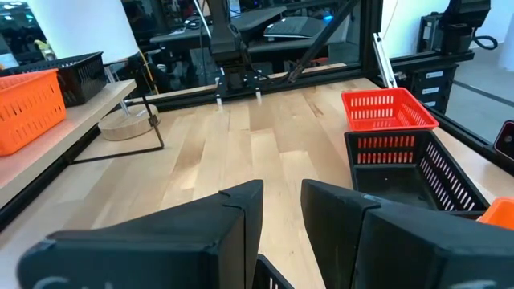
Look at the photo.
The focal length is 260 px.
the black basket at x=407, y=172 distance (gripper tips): 31.9 cm
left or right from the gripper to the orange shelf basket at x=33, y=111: left
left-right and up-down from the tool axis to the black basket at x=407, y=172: right by 19.6 cm; down by 10.0 cm
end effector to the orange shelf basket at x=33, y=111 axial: 17.3 cm
